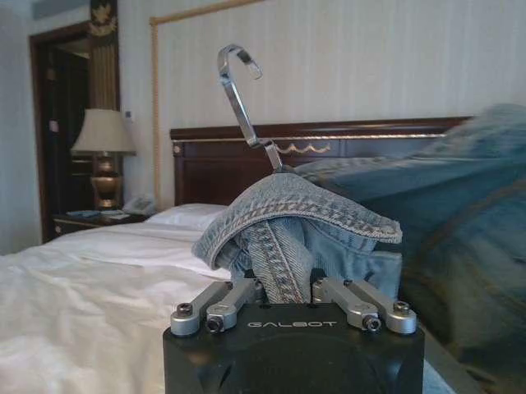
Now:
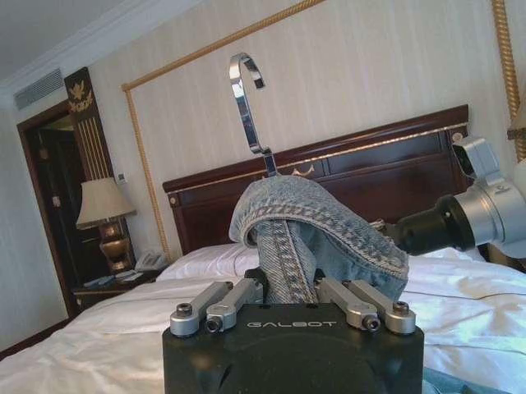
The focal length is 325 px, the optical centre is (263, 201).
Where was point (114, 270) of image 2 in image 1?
[101, 206]
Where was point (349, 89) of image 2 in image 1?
[386, 74]
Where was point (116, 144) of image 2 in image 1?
[130, 79]
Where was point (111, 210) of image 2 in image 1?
[110, 144]
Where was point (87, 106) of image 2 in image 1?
[108, 32]
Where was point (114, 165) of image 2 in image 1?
[123, 100]
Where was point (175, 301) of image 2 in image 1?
[163, 241]
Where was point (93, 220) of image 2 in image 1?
[89, 149]
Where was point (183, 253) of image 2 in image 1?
[175, 204]
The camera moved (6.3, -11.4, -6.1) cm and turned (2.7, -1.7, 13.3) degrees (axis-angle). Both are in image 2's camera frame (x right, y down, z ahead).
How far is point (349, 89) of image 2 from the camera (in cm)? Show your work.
Same point in image 1: (386, 74)
Lens distortion: small
With the camera's turn undone = (386, 74) rotated by (-2.7, 1.7, -13.3) degrees = (364, 64)
Shift in y = 64 - 89 = -25 px
Pixels from centre = 64 - 201 = -137 px
Depth = (focal length · move down - pixels from centre · move ahead) / shift = (325 · (-11.4) - (-137) · (-6.1)) / (-25) = (-3705 - 835.7) / (-25) = -4540.7 / (-25) = 181.6 cm
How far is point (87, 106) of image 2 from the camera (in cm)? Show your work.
Same point in image 1: (108, 32)
Lens distortion: small
With the camera's turn undone = (108, 32) rotated by (-2.7, 1.7, -13.3) degrees = (91, 90)
Shift in y = 90 - 106 = -16 px
Pixels from centre = 90 - 201 = -111 px
Depth = (focal length · move down - pixels from centre · move ahead) / shift = (325 · (-11.4) - (-111) · (-6.1)) / (-16) = (-3705 - 677.1) / (-16) = -4382.1 / (-16) = 273.9 cm
